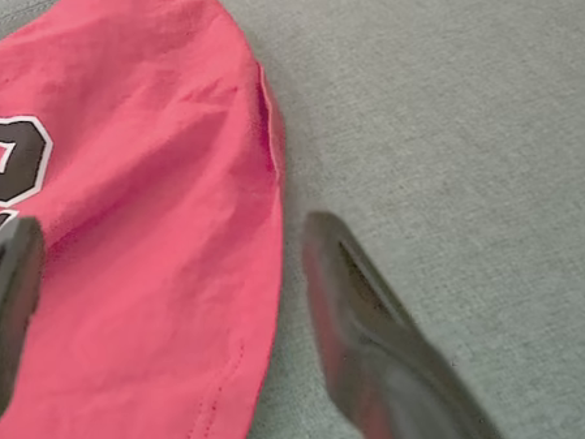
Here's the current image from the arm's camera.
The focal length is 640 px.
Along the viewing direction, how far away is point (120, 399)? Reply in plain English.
Point (120, 399) sits about 21.1 cm away.
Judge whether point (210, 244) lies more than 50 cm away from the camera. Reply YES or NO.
NO.
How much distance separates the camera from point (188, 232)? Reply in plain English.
About 24.6 cm from the camera.
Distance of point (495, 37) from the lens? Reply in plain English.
Its depth is about 31.8 cm.
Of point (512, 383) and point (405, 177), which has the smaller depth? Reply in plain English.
Point (512, 383) is closer.
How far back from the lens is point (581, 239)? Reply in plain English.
Estimated at 23.7 cm.
